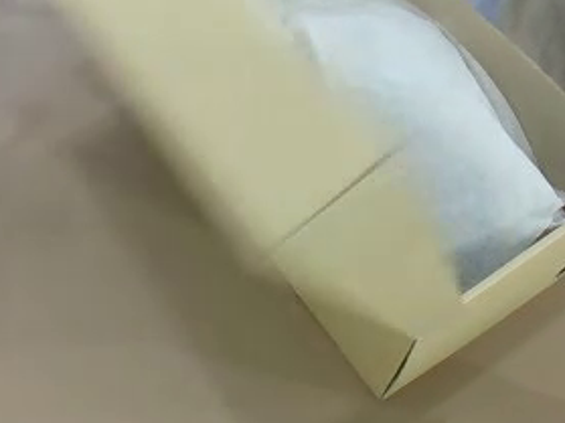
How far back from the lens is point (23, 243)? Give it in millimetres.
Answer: approximately 538 millimetres
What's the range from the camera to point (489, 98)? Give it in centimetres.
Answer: approximately 52.8 centimetres
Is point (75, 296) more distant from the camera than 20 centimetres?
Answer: yes
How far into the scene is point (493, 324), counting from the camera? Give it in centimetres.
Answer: approximately 50.9 centimetres
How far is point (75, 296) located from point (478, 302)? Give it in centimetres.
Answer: approximately 28.2 centimetres
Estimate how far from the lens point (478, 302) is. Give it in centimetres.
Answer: approximately 42.8 centimetres
